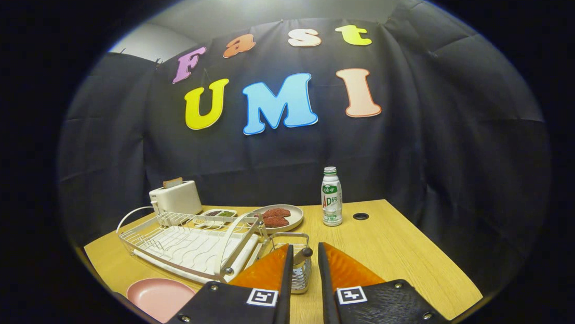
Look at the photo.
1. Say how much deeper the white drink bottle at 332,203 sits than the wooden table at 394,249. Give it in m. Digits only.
0.18
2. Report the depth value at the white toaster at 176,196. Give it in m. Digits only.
0.55
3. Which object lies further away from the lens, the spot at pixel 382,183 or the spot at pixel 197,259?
spot at pixel 382,183
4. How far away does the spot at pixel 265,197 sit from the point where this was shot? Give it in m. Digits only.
0.75
